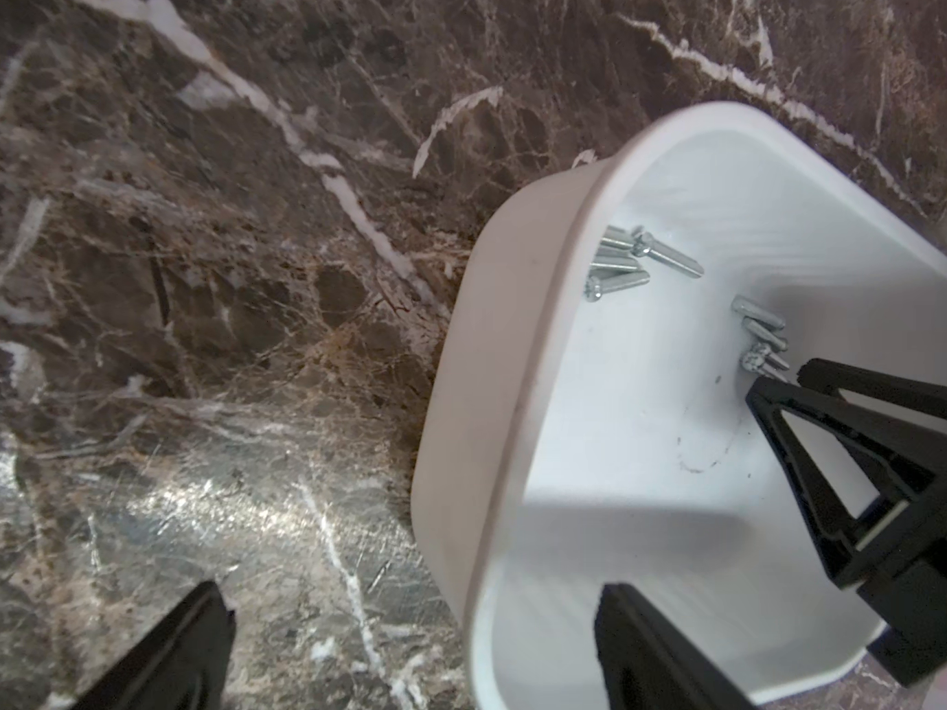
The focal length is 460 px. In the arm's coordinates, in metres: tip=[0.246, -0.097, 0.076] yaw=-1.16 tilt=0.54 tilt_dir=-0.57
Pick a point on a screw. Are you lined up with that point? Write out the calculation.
Screw: at (651, 248)
Going straight down, the gripper lands at: (328, 475)
Error right in the image ≈ 0.132 m
Error up in the image ≈ 0.069 m
Image right, in the arm's axes = (cos(yaw), sin(yaw)) = (cos(-1.16), sin(-1.16)) = (0.399, -0.917)
Image up, in the arm's axes = (-sin(yaw), cos(yaw)) = (0.917, 0.399)
Move = error right · image right + error up · image up = 0.132 · (0.399, -0.917) + 0.069 · (0.917, 0.399) = (0.116, -0.094) m
New position = tip + move = (0.246, -0.097) + (0.116, -0.094) = (0.362, -0.191) m
Distance to move = √(0.116² + (-0.094)²) = 0.149 m
Lined up (within 0.02 m)? 0.149 ≥ 0.02, so no
